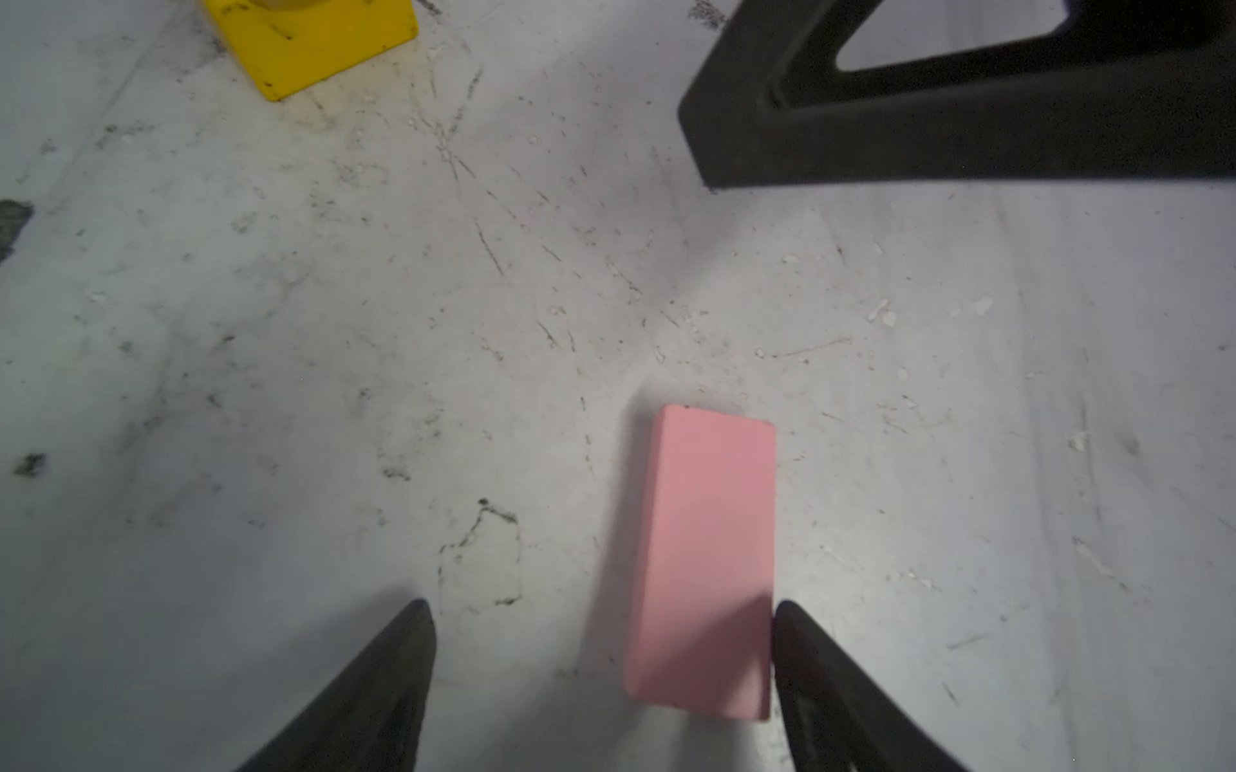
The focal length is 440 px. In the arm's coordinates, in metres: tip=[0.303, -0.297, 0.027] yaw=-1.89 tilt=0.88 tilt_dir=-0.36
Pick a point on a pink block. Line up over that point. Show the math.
Pink block: at (702, 561)
Going straight down, the gripper lands at: (601, 627)
Offset right in the image ≈ 0.022 m
Offset up in the image ≈ 0.013 m
Image right, in the arm's axes = (cos(yaw), sin(yaw)) = (cos(-1.89), sin(-1.89)) = (-0.314, -0.949)
Image up, in the arm's axes = (-sin(yaw), cos(yaw)) = (0.949, -0.314)
Move = offset right · image right + offset up · image up = 0.022 · (-0.314, -0.949) + 0.013 · (0.949, -0.314) = (0.005, -0.025) m
New position = tip + move = (0.303, -0.297) + (0.005, -0.025) = (0.308, -0.322) m
Distance to move = √(0.005² + (-0.025)²) = 0.025 m
Lined up already (within 0.02 m)? 0.025 ≥ 0.02, so no
